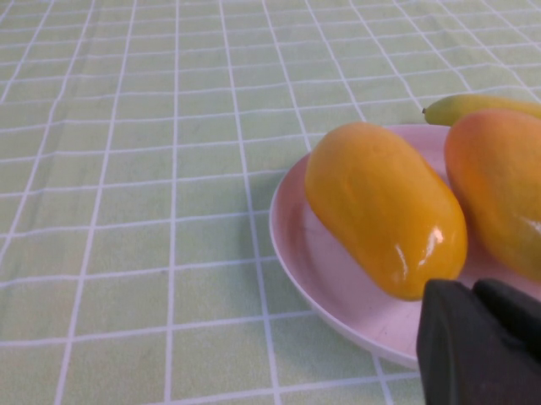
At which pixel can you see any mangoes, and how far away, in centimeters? (385, 207), 23.8 centimetres
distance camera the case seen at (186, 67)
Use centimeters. Not found.
